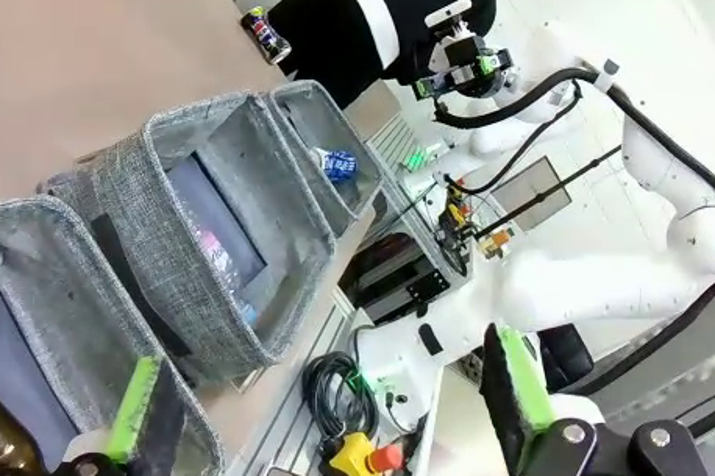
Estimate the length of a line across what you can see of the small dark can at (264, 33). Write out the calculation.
Physical size: about 12.1 cm
Edges: (248, 11), (283, 60)
Size in the image = sqrt((283 - 248)^2 + (60 - 11)^2) = 60 px
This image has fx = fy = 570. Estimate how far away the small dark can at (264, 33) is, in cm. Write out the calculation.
Distance = focal length * physical size / size in the image = 570 * 12.1 / 60 = 115.0 cm
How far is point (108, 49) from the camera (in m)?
0.642
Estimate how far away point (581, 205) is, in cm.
303.9
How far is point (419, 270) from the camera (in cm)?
214.0
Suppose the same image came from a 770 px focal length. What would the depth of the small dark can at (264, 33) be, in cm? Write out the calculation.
Distance = focal length * physical size / size in the image = 770 * 12.1 / 60 = 155.3 cm
